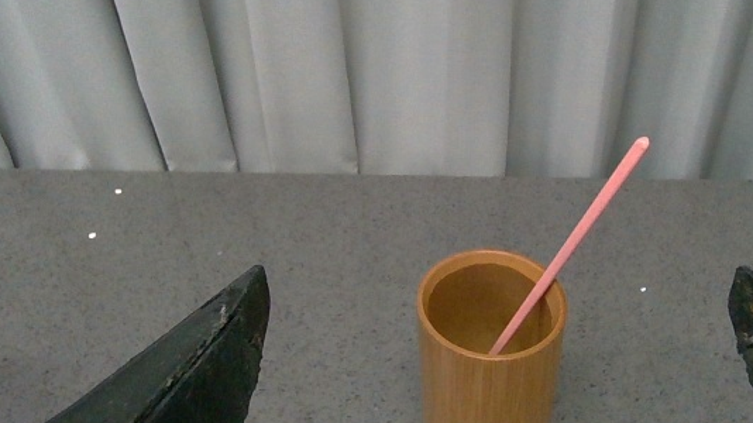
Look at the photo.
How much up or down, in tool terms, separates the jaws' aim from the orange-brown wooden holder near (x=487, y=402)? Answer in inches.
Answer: The orange-brown wooden holder is 7.5 inches down.
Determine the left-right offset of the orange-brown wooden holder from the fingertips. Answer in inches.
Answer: For the orange-brown wooden holder: 0.6 inches right.
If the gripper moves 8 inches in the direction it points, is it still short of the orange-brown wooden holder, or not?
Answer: no
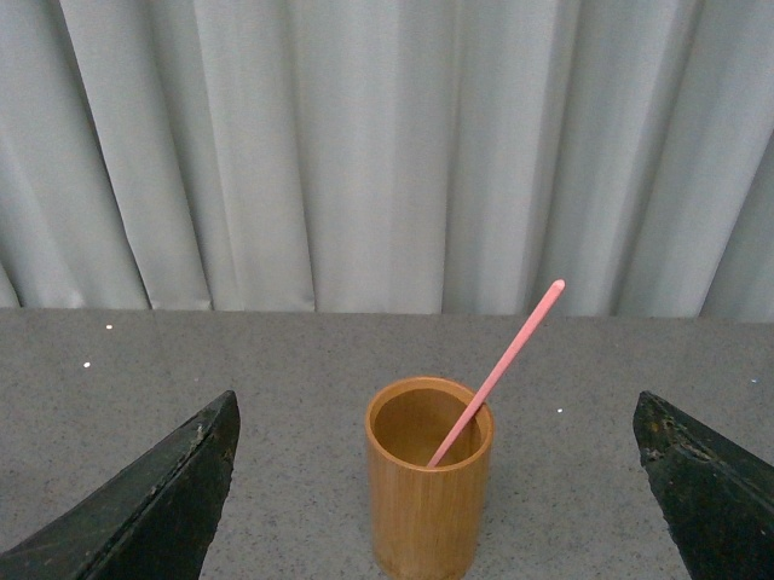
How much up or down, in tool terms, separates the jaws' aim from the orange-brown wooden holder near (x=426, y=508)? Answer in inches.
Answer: The orange-brown wooden holder is 7.5 inches down.
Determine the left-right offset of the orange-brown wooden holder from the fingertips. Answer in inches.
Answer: For the orange-brown wooden holder: 0.6 inches right.
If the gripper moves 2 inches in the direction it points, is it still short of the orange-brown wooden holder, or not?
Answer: yes
